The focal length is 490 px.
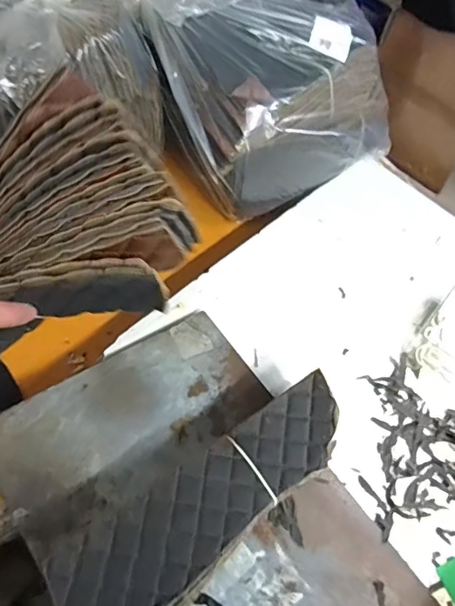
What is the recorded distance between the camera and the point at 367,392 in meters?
0.509

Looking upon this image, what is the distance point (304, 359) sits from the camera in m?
0.522

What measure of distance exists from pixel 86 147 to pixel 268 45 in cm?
35.3

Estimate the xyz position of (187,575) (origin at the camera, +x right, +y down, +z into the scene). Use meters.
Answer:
(-0.029, 0.197, 0.362)

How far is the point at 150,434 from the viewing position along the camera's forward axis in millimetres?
461

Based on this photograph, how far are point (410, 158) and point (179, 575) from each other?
157.5cm

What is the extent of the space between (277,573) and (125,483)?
0.148 m

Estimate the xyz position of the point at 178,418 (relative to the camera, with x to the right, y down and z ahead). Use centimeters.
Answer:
(-4.7, 10.9, 47.0)

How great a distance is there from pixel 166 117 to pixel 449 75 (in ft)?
3.682

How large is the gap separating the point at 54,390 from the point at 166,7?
16.96 inches

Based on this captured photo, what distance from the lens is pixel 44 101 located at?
0.325m

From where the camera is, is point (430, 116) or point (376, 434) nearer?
point (376, 434)

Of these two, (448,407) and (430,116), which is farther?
(430,116)

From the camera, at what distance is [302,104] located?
0.576 m

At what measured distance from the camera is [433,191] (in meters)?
1.661

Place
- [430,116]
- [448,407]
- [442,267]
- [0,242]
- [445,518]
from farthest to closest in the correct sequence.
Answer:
[430,116] → [442,267] → [448,407] → [445,518] → [0,242]

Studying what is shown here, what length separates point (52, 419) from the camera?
0.461m

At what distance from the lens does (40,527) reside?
0.422 meters

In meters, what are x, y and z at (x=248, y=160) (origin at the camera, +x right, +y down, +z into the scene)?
(0.024, -0.166, 0.570)

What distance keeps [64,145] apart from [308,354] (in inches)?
12.74

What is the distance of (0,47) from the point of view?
1.530ft

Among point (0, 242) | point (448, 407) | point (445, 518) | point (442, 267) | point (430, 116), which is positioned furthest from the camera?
point (430, 116)

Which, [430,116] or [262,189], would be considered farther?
[430,116]
